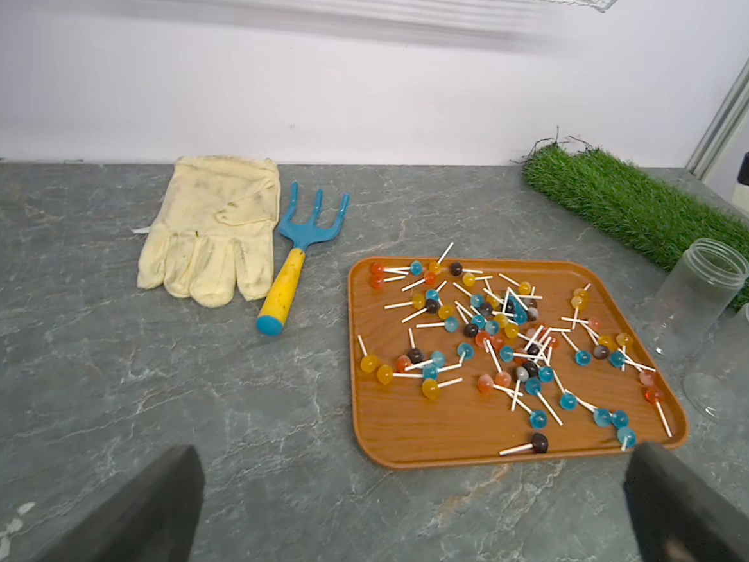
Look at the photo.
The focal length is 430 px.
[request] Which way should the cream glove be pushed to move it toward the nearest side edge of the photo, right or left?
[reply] left
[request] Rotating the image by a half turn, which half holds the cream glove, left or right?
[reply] right
